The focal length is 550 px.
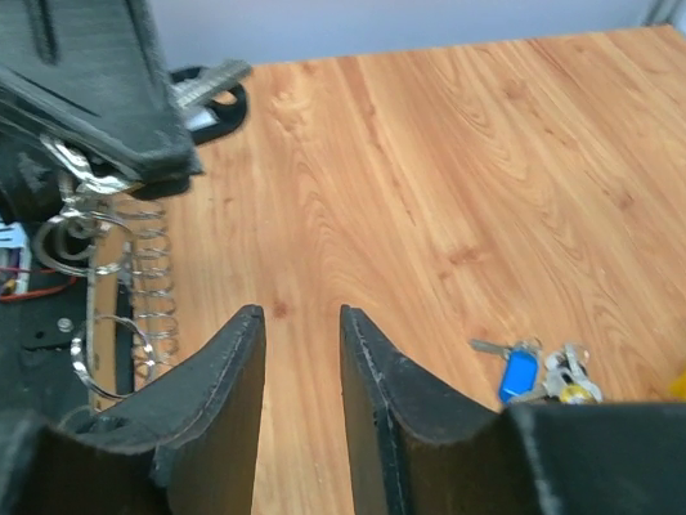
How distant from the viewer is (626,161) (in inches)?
22.77

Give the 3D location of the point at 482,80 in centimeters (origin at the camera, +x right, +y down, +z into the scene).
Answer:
(16.1, -20.6, 65.2)

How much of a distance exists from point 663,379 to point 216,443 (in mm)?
443

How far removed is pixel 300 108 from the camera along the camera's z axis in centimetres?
60.2

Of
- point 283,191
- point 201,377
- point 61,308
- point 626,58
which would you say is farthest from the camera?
point 626,58

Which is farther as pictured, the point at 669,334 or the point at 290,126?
the point at 290,126

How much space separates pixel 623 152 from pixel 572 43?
208 millimetres

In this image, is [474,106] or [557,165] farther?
[474,106]

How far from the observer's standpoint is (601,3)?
2.478 feet

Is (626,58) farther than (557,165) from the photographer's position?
Yes

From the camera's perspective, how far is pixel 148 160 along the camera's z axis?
0.112 metres

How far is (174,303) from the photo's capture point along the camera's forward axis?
43.8 centimetres

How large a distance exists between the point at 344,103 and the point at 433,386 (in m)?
0.554

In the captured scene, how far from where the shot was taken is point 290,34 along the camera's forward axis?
673mm

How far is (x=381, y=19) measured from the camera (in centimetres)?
69.1

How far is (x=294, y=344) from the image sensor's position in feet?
1.388

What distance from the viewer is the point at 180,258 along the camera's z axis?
46.7cm

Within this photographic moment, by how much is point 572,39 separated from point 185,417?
78.0cm

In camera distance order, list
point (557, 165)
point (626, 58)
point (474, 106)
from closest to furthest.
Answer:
point (557, 165)
point (474, 106)
point (626, 58)

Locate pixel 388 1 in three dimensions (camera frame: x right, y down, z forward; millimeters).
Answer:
(54, -312, 676)

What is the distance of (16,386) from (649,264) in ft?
1.708

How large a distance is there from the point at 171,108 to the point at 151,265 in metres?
0.366

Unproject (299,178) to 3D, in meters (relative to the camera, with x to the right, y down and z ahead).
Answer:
(-0.043, -0.077, 0.535)
